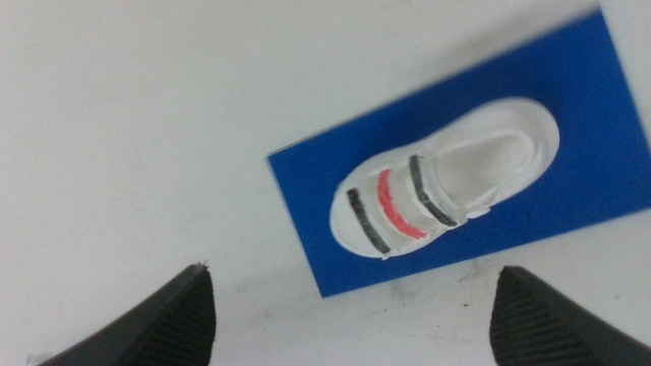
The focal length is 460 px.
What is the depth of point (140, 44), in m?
0.34
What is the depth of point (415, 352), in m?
0.30
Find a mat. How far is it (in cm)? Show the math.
Position in the image: (570, 122)
Edge pixels: (299, 237), (633, 105)
Size in pixels = sqrt((633 - 299)^2 + (237 - 105)^2) = 359 px
Real size ≈ 20.8 cm
Distance from the camera = focal length * real size / size in pixels = 460 * 20.8 / 359 = 26.7 cm
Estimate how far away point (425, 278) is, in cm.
29.2
